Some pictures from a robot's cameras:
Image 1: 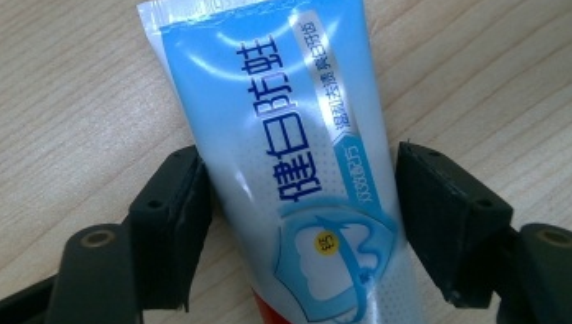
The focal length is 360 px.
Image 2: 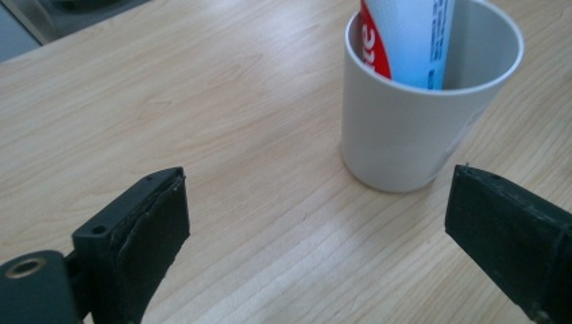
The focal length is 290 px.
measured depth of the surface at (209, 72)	285 mm
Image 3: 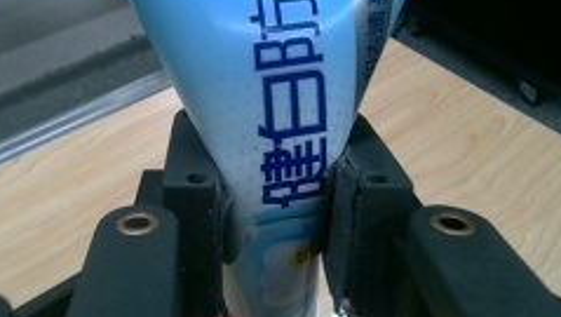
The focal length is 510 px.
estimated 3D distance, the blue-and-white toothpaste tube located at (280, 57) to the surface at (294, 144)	15 mm
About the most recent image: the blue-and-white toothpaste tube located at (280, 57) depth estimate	78 mm
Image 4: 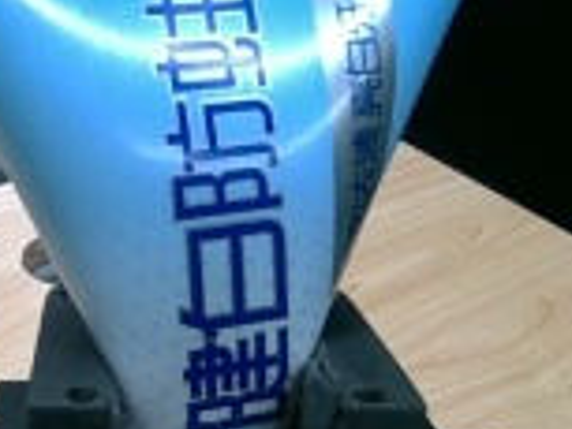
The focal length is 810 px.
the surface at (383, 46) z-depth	84 mm
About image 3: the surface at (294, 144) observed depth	84 mm
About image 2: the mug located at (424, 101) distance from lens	119 mm
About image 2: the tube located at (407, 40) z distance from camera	136 mm
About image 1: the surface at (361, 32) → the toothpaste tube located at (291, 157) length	38 mm
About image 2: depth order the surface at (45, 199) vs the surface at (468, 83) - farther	The surface at (45, 199)
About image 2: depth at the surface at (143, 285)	70 mm
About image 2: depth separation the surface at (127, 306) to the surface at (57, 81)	238 mm
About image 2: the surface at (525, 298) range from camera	69 mm
